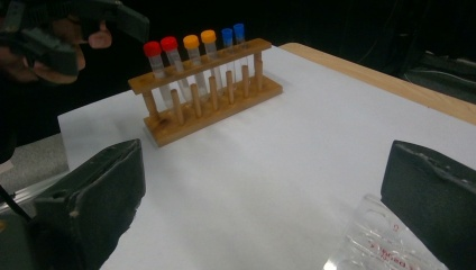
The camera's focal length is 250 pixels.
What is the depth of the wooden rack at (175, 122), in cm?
41.3
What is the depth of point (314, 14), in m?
1.44
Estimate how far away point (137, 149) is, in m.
0.08
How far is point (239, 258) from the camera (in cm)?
23.2
